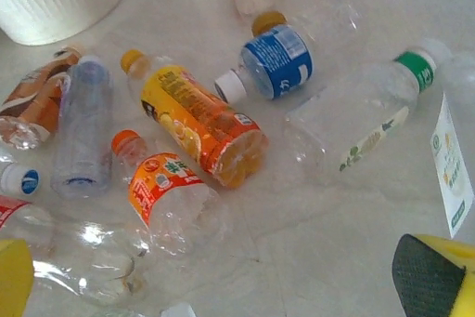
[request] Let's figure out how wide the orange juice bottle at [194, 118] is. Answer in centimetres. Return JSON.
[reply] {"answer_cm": 5.2}
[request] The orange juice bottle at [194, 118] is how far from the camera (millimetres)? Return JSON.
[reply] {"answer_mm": 314}
